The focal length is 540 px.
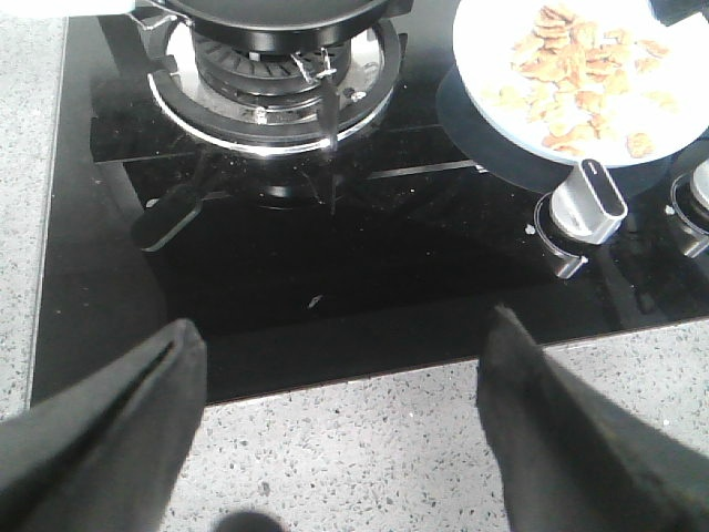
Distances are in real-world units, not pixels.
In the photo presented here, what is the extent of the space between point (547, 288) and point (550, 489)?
243mm

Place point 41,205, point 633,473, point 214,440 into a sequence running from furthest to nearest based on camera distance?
point 41,205, point 214,440, point 633,473

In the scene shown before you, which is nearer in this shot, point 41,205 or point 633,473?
point 633,473

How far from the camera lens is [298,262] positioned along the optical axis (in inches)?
12.36

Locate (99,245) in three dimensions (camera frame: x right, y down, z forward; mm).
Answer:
(-147, 2, 314)

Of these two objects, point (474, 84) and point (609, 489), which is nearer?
point (609, 489)

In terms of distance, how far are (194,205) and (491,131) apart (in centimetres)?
20.4

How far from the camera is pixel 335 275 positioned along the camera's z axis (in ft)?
1.02

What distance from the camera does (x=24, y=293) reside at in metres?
0.30

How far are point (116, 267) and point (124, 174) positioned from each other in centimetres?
6.6

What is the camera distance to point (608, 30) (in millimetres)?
419

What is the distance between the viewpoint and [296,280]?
0.31m

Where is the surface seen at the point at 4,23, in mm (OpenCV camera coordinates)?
(-265, -164, 412)

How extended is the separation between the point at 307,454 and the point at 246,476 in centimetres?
3.0

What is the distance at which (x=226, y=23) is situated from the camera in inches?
11.29

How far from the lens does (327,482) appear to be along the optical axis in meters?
0.26

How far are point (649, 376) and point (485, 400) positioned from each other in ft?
0.75

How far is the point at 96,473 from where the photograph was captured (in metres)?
0.07

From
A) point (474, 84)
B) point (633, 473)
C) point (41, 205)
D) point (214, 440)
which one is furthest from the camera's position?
point (474, 84)

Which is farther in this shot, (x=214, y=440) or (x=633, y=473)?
(x=214, y=440)

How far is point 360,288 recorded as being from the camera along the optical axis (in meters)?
0.31

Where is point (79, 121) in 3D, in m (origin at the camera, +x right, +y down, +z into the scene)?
(-0.183, -0.079, 0.362)

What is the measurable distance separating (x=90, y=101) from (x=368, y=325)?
0.25m
